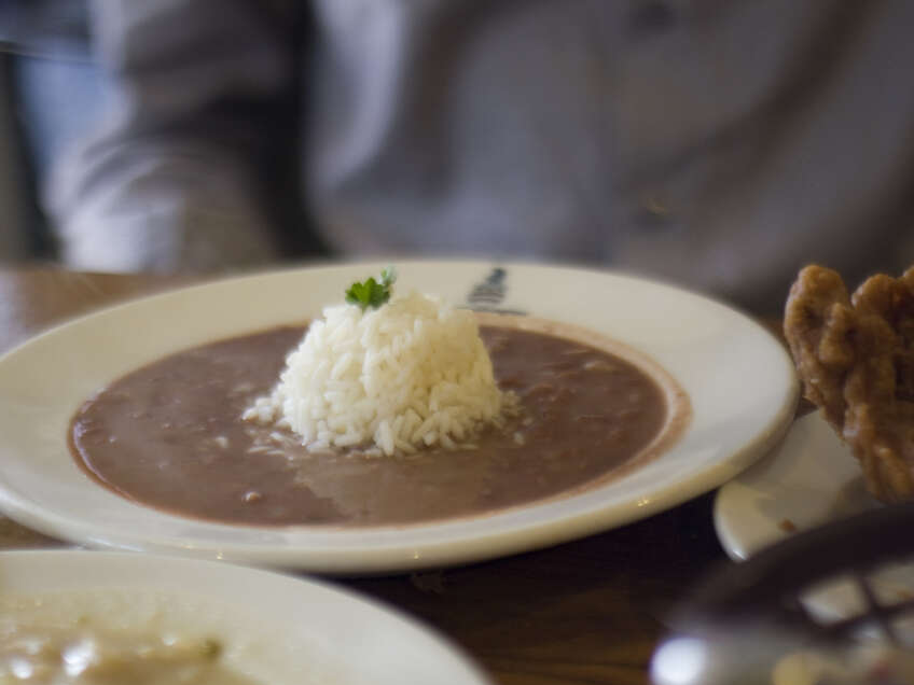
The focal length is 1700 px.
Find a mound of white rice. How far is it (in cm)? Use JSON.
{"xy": [386, 380], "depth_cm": 59.4}
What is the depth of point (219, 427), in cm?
58.6
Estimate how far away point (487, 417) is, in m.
0.580
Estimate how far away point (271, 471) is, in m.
0.550
